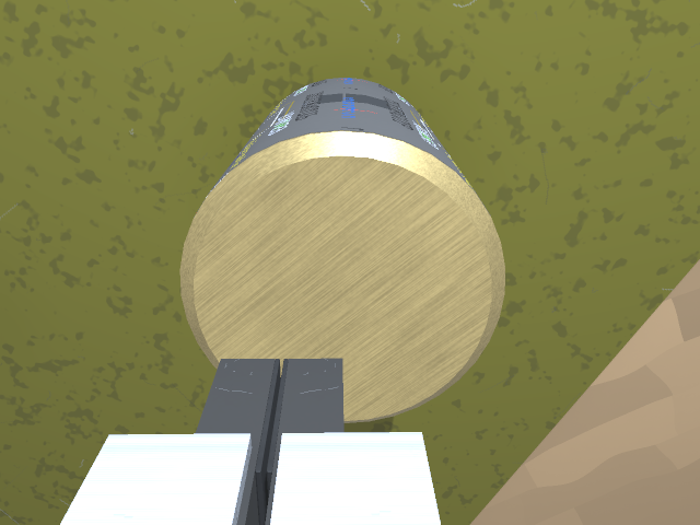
Check whether the distance from the camera to the can at <347, 251> is below 70 millimeters. Yes or no? -> no
Which one's nearer, point <663, 166> or point <433, 345>? -> point <433, 345>
Determine whether point <57, 101> is located at a distance greater than 300 millimeters from the camera. Yes or no? -> no
